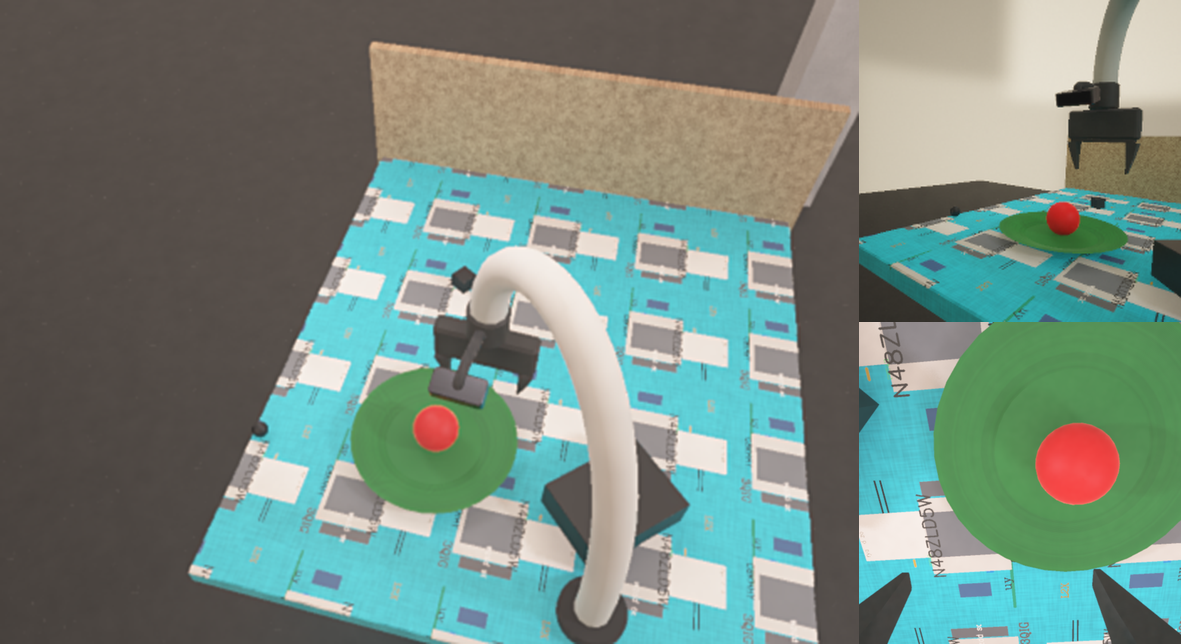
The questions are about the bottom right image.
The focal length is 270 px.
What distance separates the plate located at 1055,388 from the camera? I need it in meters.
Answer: It's roughly 0.232 m from the lens.
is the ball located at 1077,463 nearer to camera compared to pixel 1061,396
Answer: Yes
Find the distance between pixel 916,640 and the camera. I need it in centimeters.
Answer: 34.0 cm.
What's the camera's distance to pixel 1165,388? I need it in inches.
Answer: 8.9 in or so.
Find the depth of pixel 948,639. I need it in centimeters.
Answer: About 34.1 cm.
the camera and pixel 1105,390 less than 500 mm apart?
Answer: Yes
